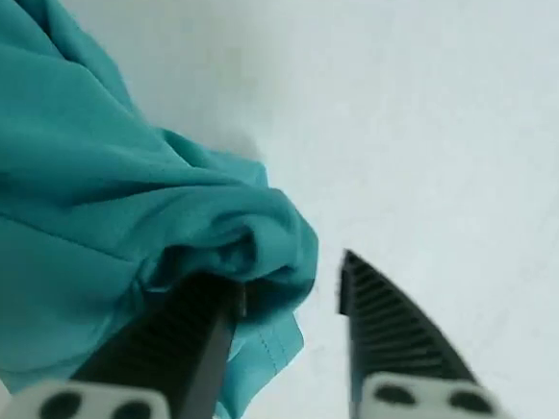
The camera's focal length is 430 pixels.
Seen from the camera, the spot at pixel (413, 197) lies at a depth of 18.4cm.
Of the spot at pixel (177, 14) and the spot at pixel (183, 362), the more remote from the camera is the spot at pixel (177, 14).
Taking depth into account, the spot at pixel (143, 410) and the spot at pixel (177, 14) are 13.7cm apart.
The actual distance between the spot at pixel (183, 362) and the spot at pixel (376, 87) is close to 12.8cm.
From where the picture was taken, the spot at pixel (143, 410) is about 7.3cm away.
